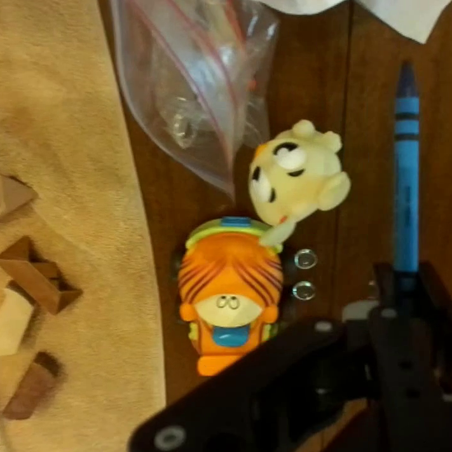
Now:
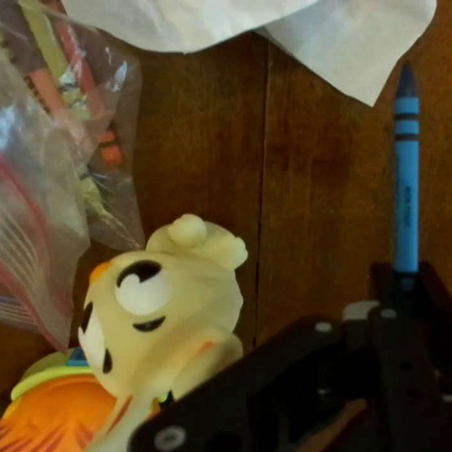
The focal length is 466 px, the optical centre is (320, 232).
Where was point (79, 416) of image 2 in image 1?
[233, 254]
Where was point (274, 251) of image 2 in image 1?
[354, 150]
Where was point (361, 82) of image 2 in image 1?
[416, 27]
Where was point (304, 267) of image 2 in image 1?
[374, 162]
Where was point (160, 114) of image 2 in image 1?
[281, 55]
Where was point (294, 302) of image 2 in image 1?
[366, 188]
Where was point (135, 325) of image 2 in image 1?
[287, 176]
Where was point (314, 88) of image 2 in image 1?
[383, 33]
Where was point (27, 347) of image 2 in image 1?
[192, 217]
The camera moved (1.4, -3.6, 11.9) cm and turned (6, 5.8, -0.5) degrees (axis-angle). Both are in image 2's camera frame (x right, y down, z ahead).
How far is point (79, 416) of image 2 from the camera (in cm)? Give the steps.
In image 1: (233, 254)
Lens distortion: small
With the camera's turn undone = (233, 254) rotated by (-6, -5.8, 0.5) degrees = (181, 304)
Disparity in y = 304 - 416 = -112 px
Pixels from centre = 304 - 232 = 72 px
Depth = (focal length * move down - pixels from centre * move ahead) / disparity = (466 * (-3.6) - 72 * 11.9) / (-112) = (-1677.6 - 856.8) / (-112) = -2534.4 / (-112) = 22.6 cm
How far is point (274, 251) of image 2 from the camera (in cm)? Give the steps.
In image 1: (354, 150)
Lens distortion: small
With the camera's turn undone = (354, 150) rotated by (-6, -5.8, 0.5) degrees = (307, 200)
Disparity in y = 200 - 251 = -51 px
Pixels from centre = 200 - 232 = -32 px
Depth = (focal length * move down - pixels from centre * move ahead) / disparity = (466 * (-3.6) - (-32) * 11.9) / (-51) = (-1677.6 - (-380.8)) / (-51) = -1296.8 / (-51) = 25.4 cm
